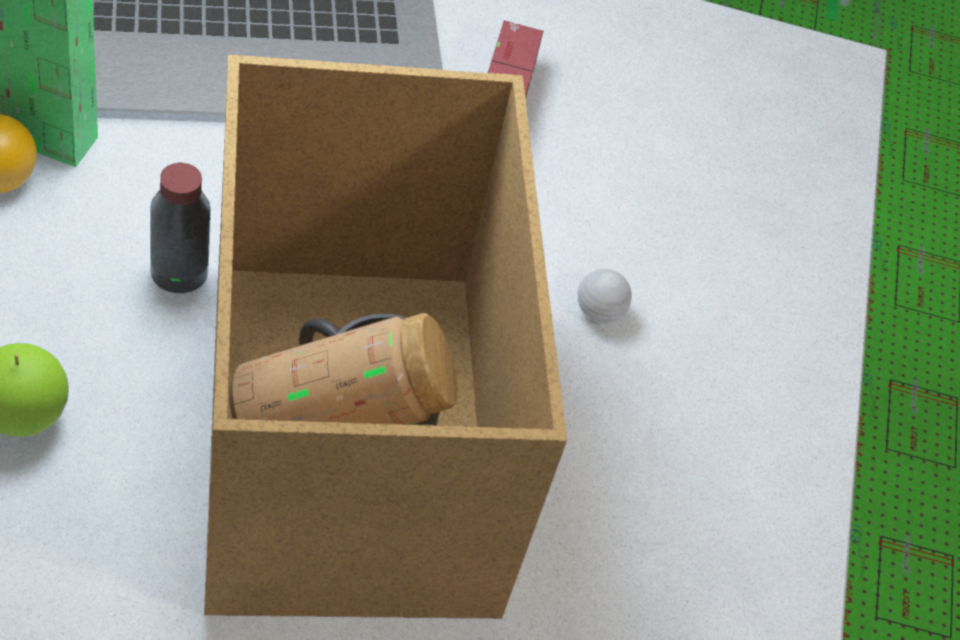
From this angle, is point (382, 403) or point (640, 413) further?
point (640, 413)

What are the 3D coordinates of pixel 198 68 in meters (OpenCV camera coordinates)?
(-0.238, -0.213, 1.333)

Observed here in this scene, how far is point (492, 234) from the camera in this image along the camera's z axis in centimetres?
113.3

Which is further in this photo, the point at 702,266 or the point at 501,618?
the point at 702,266

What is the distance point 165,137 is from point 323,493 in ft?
1.556

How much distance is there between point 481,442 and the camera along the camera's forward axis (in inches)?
35.35

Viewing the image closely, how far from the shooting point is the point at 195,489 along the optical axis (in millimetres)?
1097

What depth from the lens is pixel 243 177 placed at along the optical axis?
113.6 cm

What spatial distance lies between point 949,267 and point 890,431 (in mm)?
356

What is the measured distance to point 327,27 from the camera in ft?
4.561

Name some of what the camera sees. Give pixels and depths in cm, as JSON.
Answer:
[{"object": "jar", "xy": [352, 377], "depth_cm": 97.3}, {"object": "ball", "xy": [604, 295], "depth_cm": 121.6}]

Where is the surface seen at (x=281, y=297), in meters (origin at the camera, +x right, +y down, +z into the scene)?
(-0.152, -0.017, 1.209)

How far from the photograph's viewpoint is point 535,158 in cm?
134.9

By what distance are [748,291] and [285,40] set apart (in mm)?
454

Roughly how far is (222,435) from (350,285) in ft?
1.203

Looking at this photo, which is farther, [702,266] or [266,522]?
[702,266]

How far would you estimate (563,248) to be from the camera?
1.290m

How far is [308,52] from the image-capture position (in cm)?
136.7
